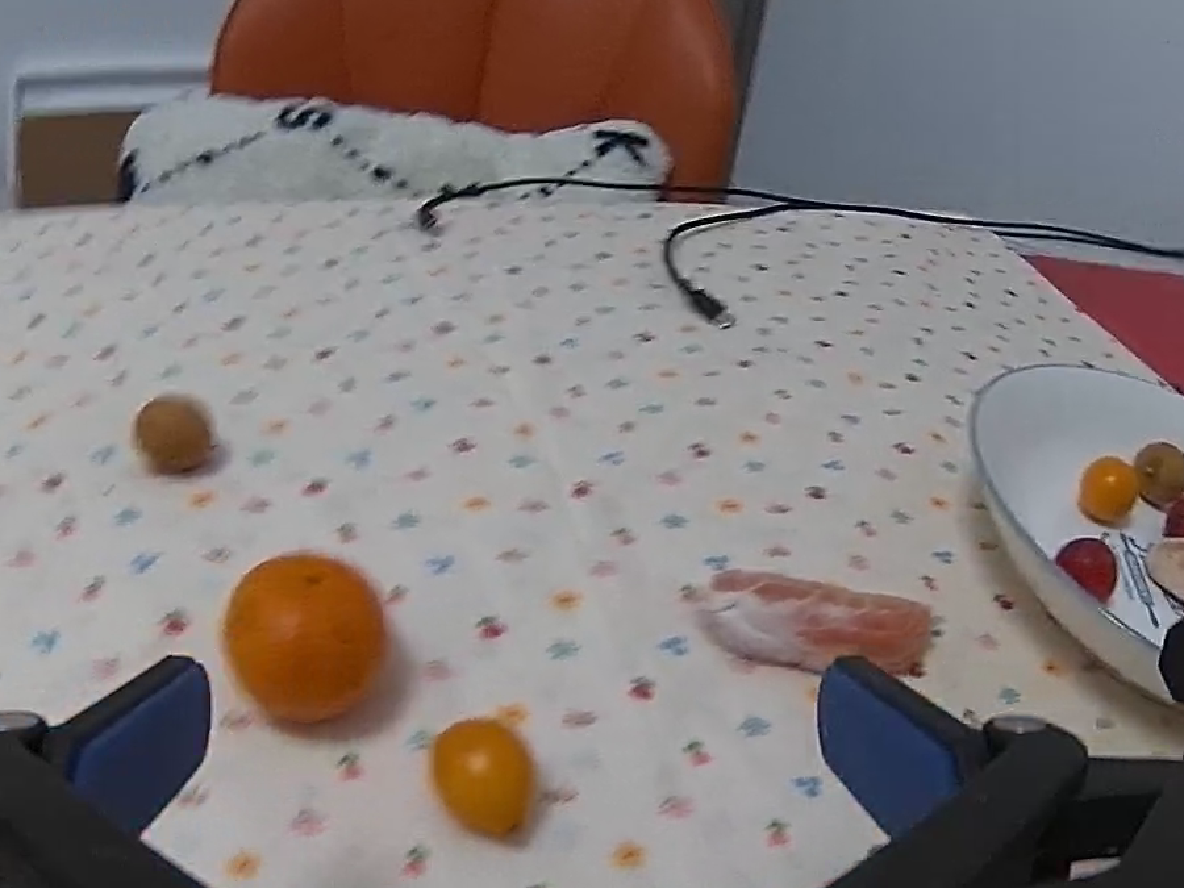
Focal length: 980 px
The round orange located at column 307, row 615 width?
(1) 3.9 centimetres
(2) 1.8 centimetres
1
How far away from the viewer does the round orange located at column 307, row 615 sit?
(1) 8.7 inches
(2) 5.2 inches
1
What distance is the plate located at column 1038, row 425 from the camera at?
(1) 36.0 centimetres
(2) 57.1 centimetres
1
